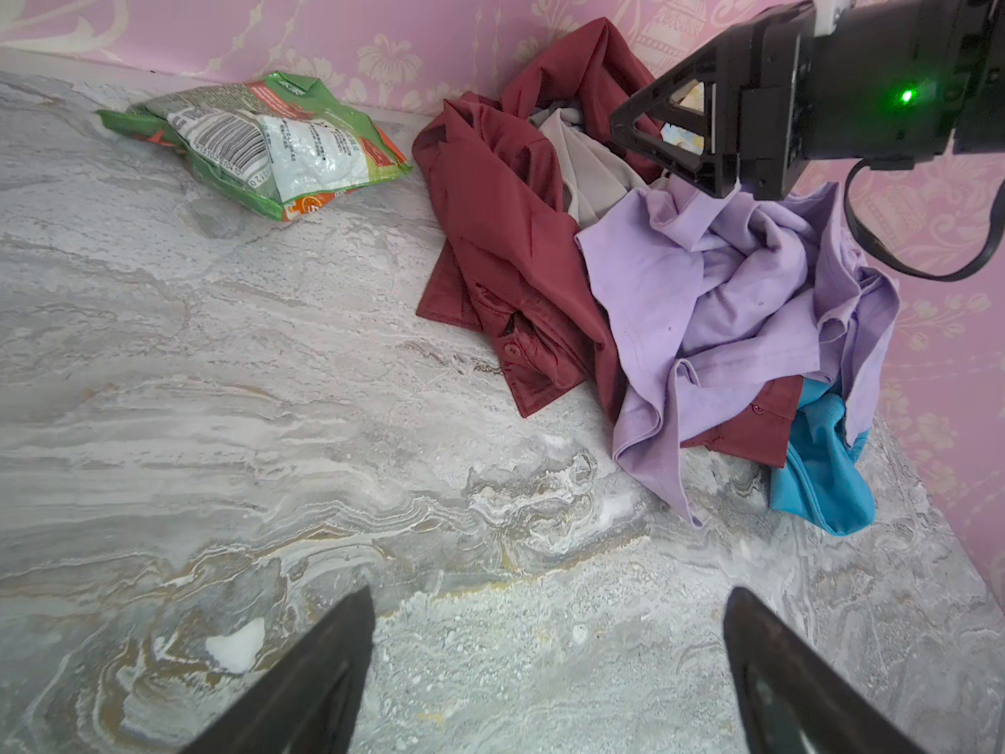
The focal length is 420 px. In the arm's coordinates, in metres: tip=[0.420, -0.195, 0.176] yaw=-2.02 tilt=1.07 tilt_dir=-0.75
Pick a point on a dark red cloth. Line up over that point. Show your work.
Dark red cloth: at (505, 215)
Where the gripper would land: (393, 626)
Gap right in the picture ≈ 0.011 m
Gap up in the picture ≈ 0.195 m
Picture right, in the arm's axes = (cos(yaw), sin(yaw)) = (cos(-2.02), sin(-2.02)) = (-0.434, -0.901)
Picture up, in the arm's axes = (-sin(yaw), cos(yaw)) = (0.901, -0.434)
Move = gap right × picture right + gap up × picture up = 0.011 × (-0.434, -0.901) + 0.195 × (0.901, -0.434) = (0.171, -0.095) m
Target = tip + move = (0.420, -0.195) + (0.171, -0.095) = (0.591, -0.290) m
Distance to move = √(0.171² + (-0.095)²) = 0.196 m
Lined up before moving (within 0.02 m)? 0.196 ≥ 0.02, so no
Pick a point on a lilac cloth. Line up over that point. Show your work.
Lilac cloth: at (721, 294)
Where the gripper would land: (393, 626)
Gap right in the picture ≈ 0.182 m
Gap up in the picture ≈ 0.200 m
Picture right, in the arm's axes = (cos(yaw), sin(yaw)) = (cos(-2.02), sin(-2.02)) = (-0.434, -0.901)
Picture up, in the arm's axes = (-sin(yaw), cos(yaw)) = (0.901, -0.434)
Move = gap right × picture right + gap up × picture up = 0.182 × (-0.434, -0.901) + 0.200 × (0.901, -0.434) = (0.101, -0.251) m
Target = tip + move = (0.420, -0.195) + (0.101, -0.251) = (0.521, -0.446) m
Distance to move = √(0.101² + (-0.251)²) = 0.271 m
Lined up before moving (within 0.02 m)? 0.271 ≥ 0.02, so no
